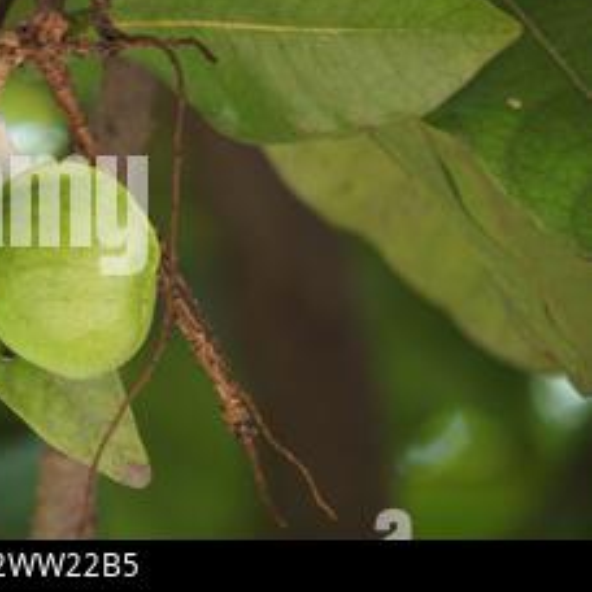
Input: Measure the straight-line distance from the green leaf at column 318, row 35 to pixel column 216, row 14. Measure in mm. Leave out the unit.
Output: 24
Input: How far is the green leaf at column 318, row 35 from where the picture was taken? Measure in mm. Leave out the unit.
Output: 733
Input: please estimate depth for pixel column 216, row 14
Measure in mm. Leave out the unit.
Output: 739
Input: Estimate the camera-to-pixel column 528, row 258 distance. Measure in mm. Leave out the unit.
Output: 788
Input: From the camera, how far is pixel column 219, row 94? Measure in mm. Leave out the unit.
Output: 750
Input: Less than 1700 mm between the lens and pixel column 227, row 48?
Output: yes
